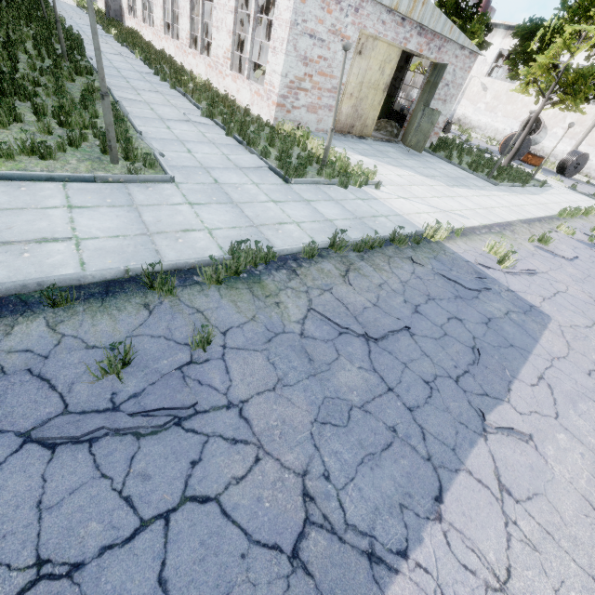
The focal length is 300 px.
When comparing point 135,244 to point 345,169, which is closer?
point 135,244

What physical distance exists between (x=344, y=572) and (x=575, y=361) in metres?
5.50

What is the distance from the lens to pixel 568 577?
267cm

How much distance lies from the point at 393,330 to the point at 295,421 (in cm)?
219

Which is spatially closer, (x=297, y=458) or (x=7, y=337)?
(x=297, y=458)

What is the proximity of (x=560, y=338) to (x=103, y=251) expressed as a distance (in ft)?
26.6

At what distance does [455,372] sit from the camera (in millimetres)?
4289

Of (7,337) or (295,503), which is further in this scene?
(7,337)

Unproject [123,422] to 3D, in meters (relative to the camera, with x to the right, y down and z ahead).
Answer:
(-1.57, 1.13, 2.69)

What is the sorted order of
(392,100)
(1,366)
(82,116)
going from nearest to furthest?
(1,366)
(82,116)
(392,100)

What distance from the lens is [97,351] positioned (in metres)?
3.13

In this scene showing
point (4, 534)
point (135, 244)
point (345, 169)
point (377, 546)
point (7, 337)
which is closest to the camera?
point (4, 534)

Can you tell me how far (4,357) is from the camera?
9.53 feet

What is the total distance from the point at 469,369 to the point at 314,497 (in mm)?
3049

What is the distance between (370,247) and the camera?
6.50m

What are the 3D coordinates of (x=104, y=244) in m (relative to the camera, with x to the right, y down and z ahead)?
(-2.93, -0.81, 4.52)

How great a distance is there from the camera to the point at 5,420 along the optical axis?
98.1 inches

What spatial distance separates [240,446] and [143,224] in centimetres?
414

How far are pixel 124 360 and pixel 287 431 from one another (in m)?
1.81

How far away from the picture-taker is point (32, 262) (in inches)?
153

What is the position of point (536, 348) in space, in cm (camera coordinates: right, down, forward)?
(423, 89, 525)

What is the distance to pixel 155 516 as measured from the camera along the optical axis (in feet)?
7.51

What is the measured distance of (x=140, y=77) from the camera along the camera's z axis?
46.1 ft
